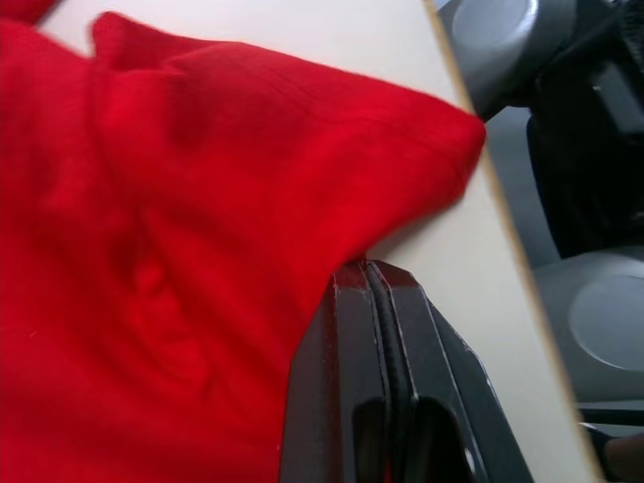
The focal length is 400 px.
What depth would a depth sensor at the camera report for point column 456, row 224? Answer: 10.3 cm
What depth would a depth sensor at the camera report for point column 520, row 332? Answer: 9.2 cm
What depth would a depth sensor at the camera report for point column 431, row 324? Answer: 6.7 cm
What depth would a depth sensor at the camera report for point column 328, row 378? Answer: 6.0 cm
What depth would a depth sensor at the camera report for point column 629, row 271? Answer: 21.8 cm
